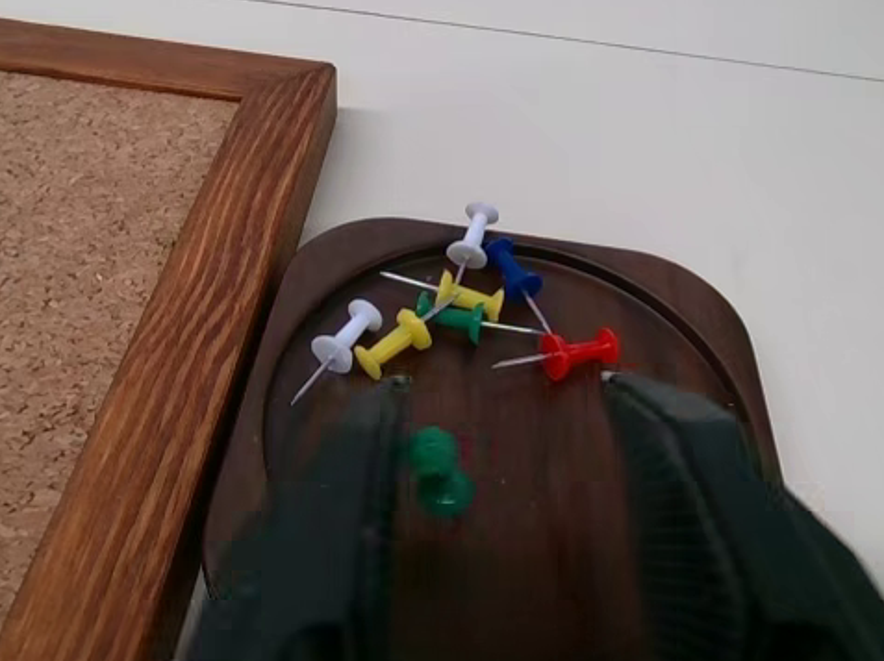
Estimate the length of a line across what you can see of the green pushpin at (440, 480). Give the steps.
Actual size ≈ 1.5 cm
Edge pixels: (420, 430), (455, 516)
Size in pixels = √((455 − 420)² + (516 − 430)²) = 93 px
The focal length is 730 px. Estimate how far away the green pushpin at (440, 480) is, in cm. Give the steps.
Distance from the camera = focal length × actual size / size in pixels = 730 × 1.5 / 93 = 11.8 cm
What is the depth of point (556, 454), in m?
0.128
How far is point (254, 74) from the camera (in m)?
0.173
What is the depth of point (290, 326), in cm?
13.0
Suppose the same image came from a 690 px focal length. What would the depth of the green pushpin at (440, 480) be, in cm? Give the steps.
Distance from the camera = focal length × actual size / size in pixels = 690 × 1.5 / 93 = 11.1 cm
